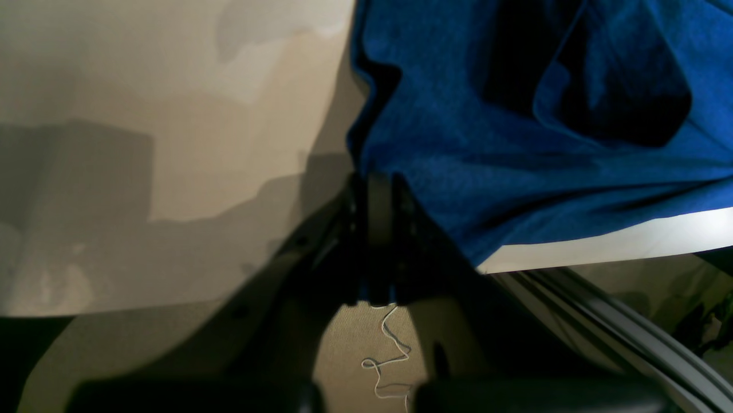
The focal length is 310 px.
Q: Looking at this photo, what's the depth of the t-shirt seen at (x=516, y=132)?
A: About 158 millimeters.
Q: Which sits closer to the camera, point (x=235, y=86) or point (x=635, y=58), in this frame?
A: Point (x=235, y=86).
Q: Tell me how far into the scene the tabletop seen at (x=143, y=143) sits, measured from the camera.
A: About 109 millimeters.
